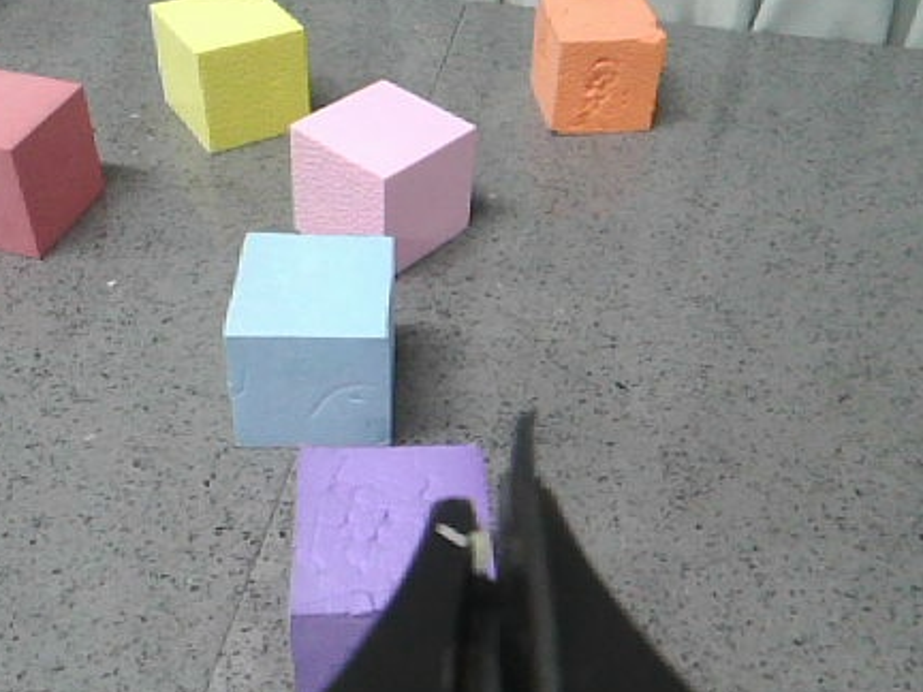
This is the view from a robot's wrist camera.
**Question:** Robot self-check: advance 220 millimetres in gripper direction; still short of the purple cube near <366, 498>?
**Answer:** No

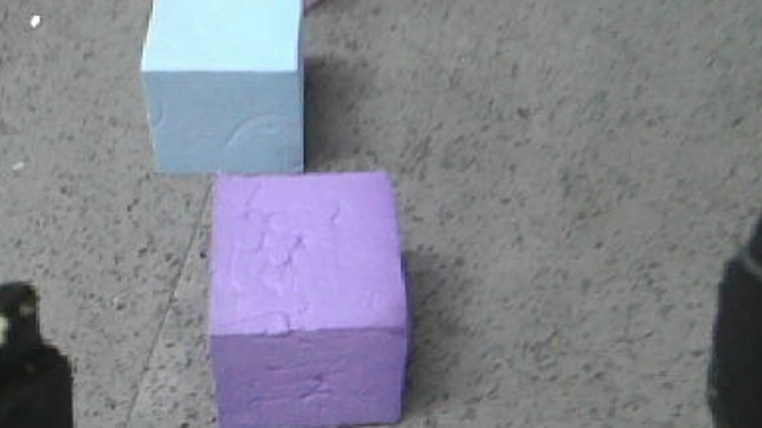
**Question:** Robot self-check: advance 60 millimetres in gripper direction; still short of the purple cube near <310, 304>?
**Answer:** Yes

